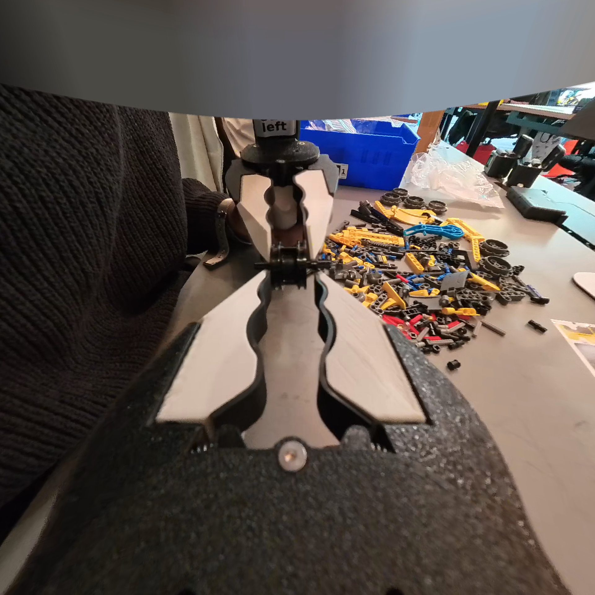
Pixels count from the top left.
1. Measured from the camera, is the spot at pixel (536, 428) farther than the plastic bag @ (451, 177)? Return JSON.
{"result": false}
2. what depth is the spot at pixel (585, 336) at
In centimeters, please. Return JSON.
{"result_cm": 26}
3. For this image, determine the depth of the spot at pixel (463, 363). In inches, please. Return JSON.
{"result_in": 9}
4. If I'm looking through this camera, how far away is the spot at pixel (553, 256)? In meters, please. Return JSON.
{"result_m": 0.37}
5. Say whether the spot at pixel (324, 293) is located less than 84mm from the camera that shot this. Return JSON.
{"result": false}
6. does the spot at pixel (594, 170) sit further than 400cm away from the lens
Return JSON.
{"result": false}
